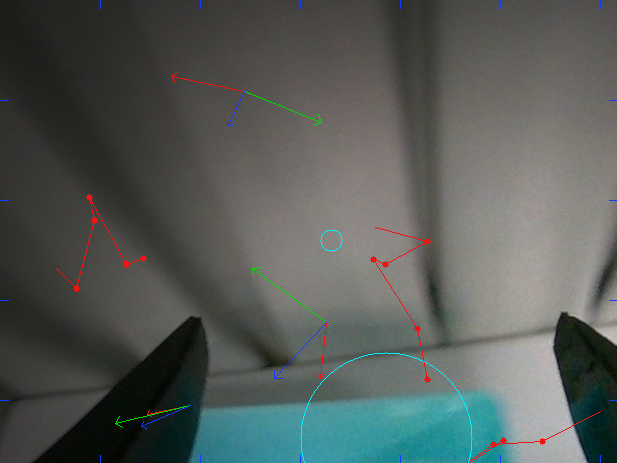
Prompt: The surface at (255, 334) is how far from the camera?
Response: 41.8 centimeters

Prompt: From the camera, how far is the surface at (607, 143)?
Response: 25.8 centimeters

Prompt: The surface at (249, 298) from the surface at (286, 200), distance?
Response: 12.5 centimeters

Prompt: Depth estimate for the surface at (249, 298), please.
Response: 38.4 centimeters

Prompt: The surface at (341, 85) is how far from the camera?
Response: 21.9 centimeters

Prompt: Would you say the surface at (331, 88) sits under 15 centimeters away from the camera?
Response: No

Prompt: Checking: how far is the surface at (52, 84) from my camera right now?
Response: 23.5 centimeters

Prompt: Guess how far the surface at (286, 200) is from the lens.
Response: 27.8 centimeters

